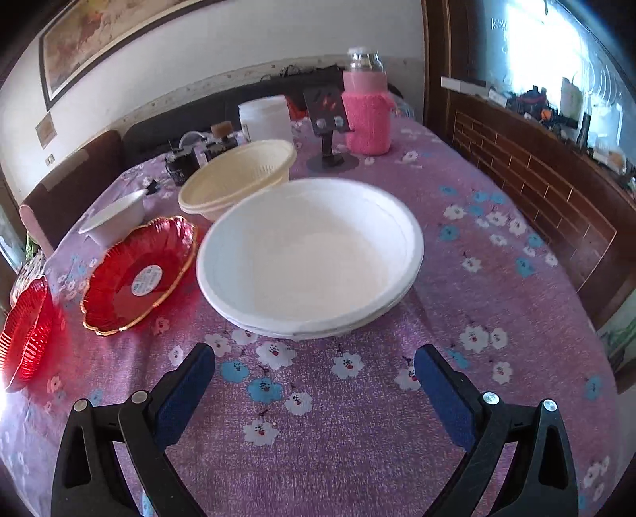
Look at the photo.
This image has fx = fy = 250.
depth of the spot at <324, 308> = 176 millimetres
sensor-to-pink-sleeved bottle at <366, 107> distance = 296 millimetres
distance between the flat red plate at <139, 275> and the pink-sleeved bottle at <366, 107> = 380 millimetres
farther from viewpoint the purple flowered tablecloth at <497, 278> vs the flat red plate at <139, 275> = the flat red plate
which farther the cream bowl at <239, 179> or the large white bowl at <310, 255> = the cream bowl
